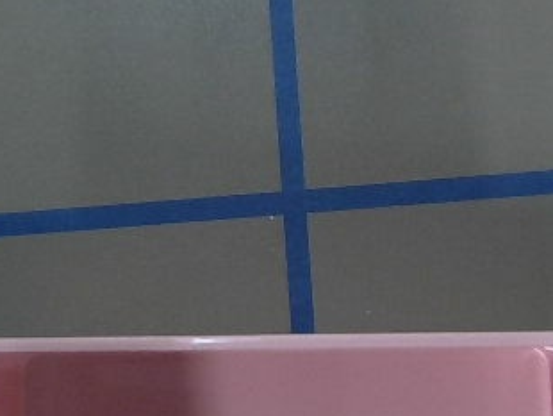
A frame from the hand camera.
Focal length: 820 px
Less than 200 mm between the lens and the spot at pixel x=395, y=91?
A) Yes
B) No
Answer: B) No
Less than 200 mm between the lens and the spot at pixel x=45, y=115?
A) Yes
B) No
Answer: B) No
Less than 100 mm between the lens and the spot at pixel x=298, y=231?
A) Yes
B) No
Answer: B) No
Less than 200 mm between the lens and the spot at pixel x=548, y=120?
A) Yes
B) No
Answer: B) No
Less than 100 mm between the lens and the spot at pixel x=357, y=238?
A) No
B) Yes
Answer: A) No
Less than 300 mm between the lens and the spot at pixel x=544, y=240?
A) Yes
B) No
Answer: B) No
